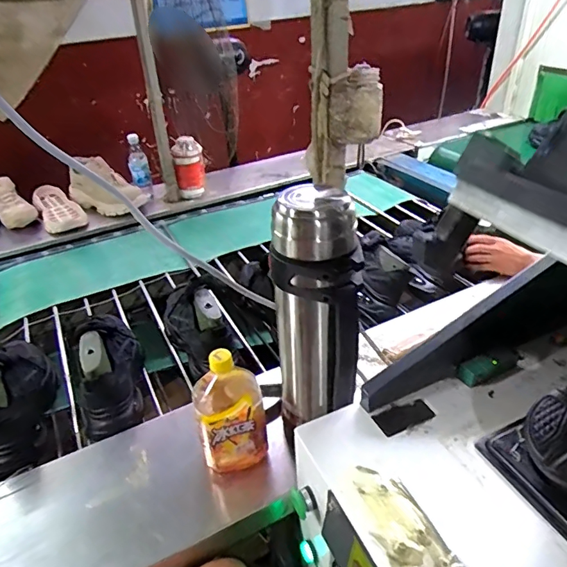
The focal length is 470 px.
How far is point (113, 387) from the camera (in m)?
0.82
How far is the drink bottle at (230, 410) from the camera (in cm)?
67.0
